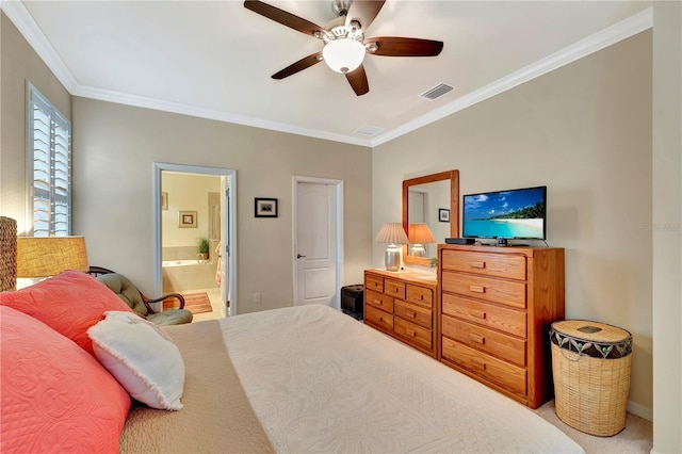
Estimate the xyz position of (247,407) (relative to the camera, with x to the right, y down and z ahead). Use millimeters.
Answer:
(-329, 638, 1036)

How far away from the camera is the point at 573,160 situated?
232 cm

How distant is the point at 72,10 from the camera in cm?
190

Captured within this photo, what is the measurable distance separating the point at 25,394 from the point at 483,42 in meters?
2.89

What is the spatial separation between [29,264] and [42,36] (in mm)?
1735

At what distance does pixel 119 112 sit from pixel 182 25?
64.3 inches

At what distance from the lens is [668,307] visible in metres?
1.55

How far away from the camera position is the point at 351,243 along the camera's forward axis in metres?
4.55

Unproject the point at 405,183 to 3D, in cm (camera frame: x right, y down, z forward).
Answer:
(87, -58, 395)

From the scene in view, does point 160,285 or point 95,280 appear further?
point 160,285

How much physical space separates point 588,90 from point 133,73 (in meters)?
3.78

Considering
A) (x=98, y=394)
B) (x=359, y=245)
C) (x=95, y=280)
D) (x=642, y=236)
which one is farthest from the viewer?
(x=359, y=245)

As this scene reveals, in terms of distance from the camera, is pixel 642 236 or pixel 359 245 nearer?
pixel 642 236

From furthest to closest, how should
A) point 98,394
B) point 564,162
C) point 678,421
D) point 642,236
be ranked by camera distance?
point 564,162 > point 642,236 > point 678,421 > point 98,394

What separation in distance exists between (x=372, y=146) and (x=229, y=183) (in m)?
2.26

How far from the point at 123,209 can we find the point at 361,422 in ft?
10.9

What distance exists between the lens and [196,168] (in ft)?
11.3

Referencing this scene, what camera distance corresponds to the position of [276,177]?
12.9 ft

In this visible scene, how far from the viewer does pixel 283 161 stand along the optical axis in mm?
3986

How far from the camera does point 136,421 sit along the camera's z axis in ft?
3.04

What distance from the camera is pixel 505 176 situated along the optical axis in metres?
2.80

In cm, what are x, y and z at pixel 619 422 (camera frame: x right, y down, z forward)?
(177, 124, 187)

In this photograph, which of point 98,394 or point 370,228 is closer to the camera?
point 98,394
